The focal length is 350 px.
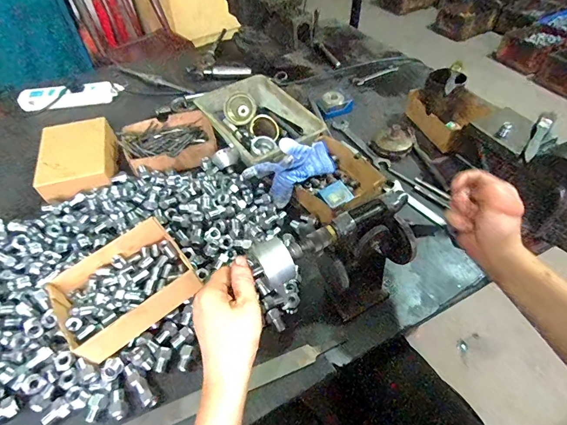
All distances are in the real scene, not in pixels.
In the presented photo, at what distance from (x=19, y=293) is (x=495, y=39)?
2705mm

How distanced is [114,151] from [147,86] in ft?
0.986

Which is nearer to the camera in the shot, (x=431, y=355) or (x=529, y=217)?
(x=529, y=217)

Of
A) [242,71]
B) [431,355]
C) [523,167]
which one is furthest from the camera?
[431,355]

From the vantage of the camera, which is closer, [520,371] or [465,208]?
[465,208]

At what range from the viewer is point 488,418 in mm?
982

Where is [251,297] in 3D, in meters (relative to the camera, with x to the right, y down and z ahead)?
(-0.029, 0.077, 0.317)

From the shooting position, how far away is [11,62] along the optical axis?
1.706 m

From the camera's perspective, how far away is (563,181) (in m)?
0.513

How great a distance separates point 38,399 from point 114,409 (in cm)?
9.1

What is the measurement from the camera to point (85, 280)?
18.59 inches

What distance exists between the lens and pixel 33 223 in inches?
22.73

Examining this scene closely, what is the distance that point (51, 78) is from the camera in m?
1.782

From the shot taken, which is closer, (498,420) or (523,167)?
(523,167)

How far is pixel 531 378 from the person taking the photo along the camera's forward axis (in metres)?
0.988

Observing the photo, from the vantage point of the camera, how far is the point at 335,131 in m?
0.768

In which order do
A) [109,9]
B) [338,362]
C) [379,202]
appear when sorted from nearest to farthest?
1. [379,202]
2. [338,362]
3. [109,9]

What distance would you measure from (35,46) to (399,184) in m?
1.906

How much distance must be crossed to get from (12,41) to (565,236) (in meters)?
2.224

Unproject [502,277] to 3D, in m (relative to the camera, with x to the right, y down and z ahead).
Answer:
(0.246, 0.072, 0.391)

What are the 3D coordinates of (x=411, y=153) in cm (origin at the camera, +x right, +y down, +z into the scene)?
(25.8, -11.9, 70.4)

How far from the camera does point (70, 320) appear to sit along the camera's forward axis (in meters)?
0.412

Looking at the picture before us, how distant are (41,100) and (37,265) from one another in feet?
1.701
